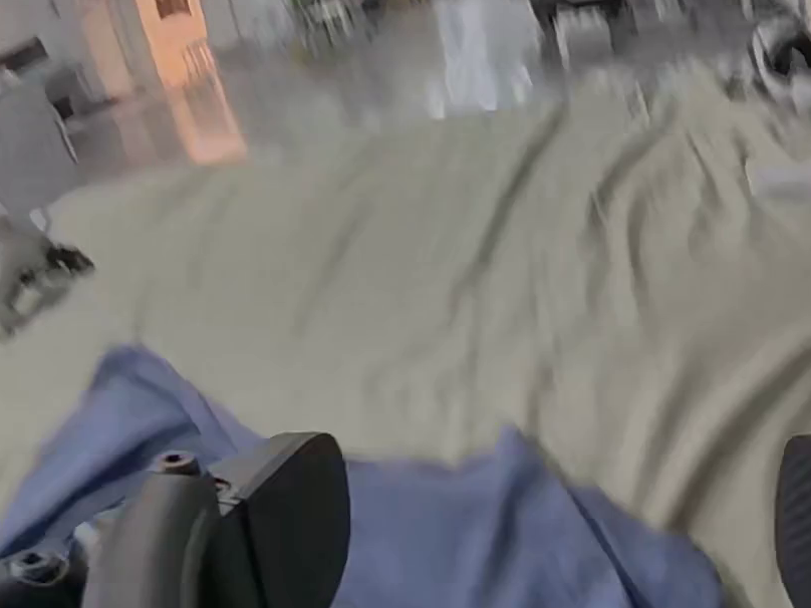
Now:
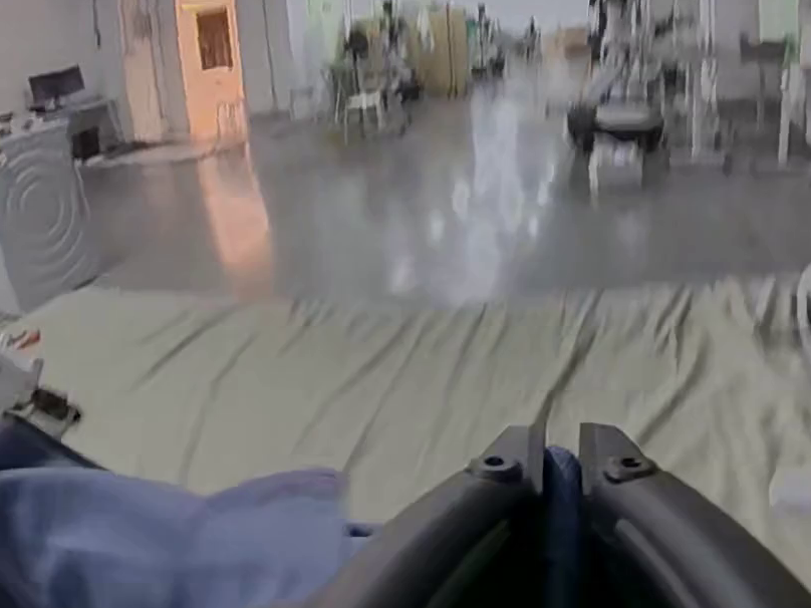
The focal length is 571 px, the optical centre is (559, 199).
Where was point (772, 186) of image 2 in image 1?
[738, 33]
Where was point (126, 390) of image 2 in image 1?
[134, 237]
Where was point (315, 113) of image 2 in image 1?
[280, 40]
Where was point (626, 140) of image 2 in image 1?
[590, 8]
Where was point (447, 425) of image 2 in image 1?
[437, 186]
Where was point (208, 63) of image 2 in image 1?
[165, 13]
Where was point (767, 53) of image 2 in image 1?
out of view
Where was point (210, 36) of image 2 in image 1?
out of view
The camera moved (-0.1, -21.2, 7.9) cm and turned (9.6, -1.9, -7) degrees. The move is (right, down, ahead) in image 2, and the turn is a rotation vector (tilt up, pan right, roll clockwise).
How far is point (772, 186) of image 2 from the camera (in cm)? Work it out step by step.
Match in image 1: (738, 33)
Lens distortion: too large to triangulate
Estimated depth ≈ 340.2 cm
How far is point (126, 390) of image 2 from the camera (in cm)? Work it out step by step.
Match in image 1: (134, 237)
Lens distortion: too large to triangulate
Estimated depth ≈ 76.9 cm
